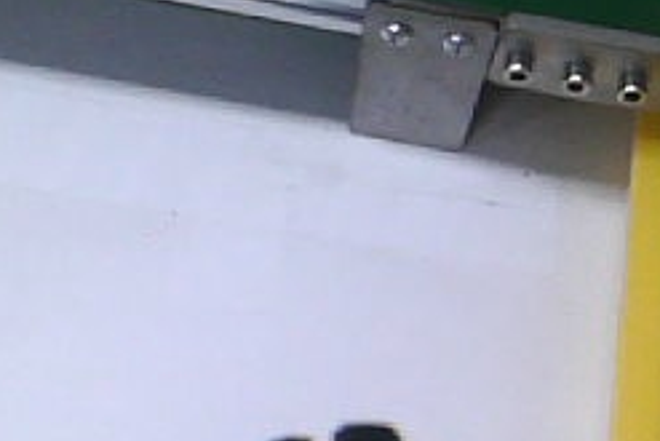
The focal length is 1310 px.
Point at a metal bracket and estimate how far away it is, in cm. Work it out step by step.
Position in the image: (426, 60)
Opposite edges: (359, 65), (483, 85)
Apparent size = sqrt((483 - 359)**2 + (85 - 65)**2) = 126 px
Real size ~ 3.3 cm
Depth = focal length * real size / apparent size = 1310 * 3.3 / 126 = 34.3 cm
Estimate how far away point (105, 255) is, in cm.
36.2
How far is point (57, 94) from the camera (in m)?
0.382
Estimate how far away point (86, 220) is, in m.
0.366
